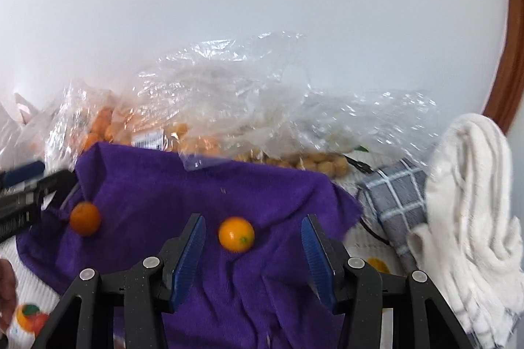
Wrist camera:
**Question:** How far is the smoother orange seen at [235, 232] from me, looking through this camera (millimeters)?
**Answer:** About 195 millimeters

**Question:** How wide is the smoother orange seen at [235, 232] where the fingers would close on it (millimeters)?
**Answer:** About 33 millimeters

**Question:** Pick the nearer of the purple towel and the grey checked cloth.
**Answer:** The purple towel

